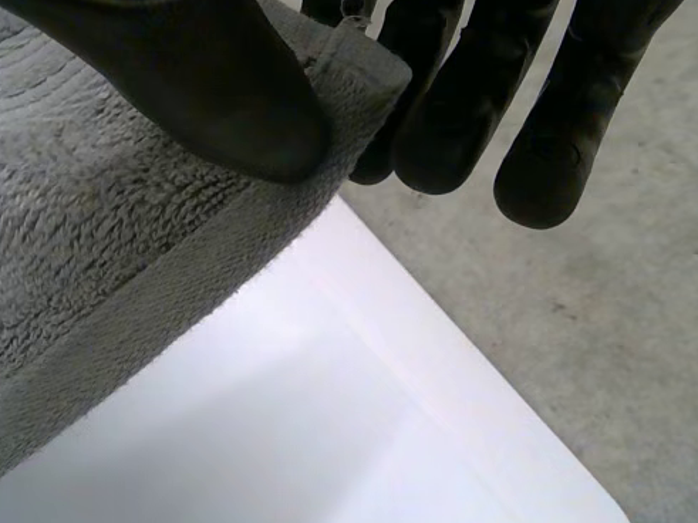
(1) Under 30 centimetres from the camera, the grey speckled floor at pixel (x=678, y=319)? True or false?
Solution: False
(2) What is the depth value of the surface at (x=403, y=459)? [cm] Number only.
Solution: 46.4
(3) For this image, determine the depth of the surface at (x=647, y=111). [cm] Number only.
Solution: 53.2
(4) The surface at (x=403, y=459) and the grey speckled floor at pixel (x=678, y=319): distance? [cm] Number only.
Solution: 32.1
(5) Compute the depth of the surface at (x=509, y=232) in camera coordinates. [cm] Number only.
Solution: 62.6
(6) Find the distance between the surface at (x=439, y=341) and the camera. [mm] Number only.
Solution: 624
